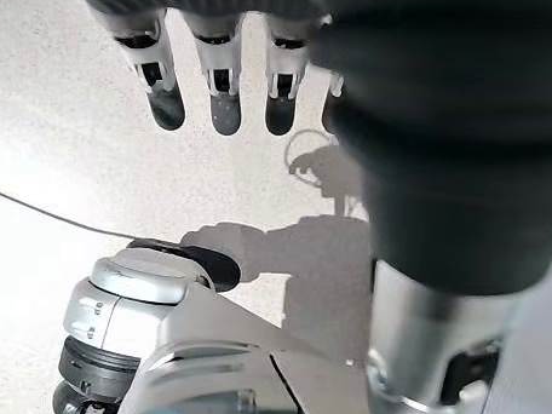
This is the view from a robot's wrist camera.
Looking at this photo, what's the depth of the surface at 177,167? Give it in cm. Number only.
53.2

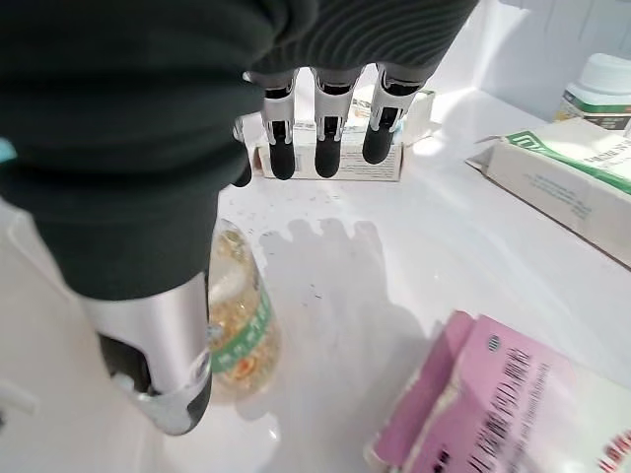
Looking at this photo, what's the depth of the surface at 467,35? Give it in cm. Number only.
31.9

